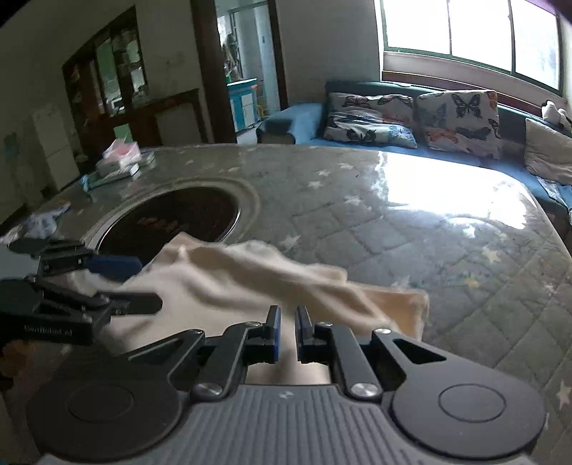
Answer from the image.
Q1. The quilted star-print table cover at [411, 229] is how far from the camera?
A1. 1 foot

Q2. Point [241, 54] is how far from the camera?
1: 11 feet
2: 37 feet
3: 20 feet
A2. 1: 11 feet

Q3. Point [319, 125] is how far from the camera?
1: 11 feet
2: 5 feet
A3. 2: 5 feet

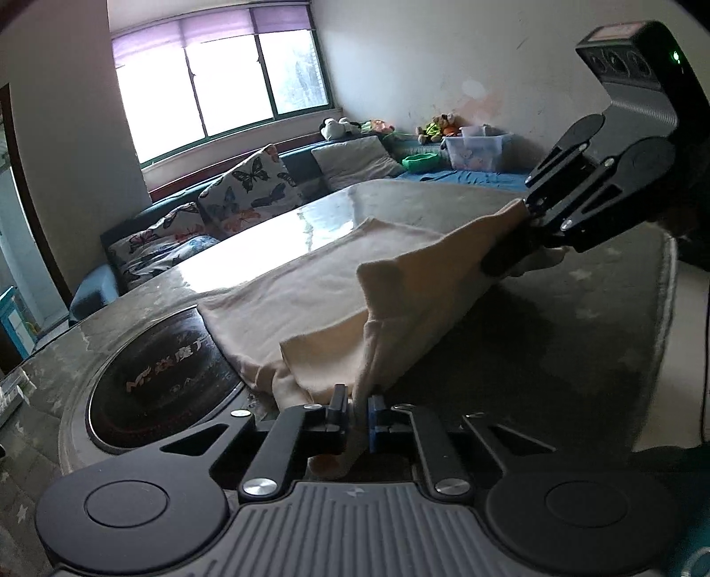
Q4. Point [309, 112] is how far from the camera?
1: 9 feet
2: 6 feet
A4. 1: 9 feet

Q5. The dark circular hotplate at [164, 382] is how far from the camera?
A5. 1 foot

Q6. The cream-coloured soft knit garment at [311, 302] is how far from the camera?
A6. 1 foot

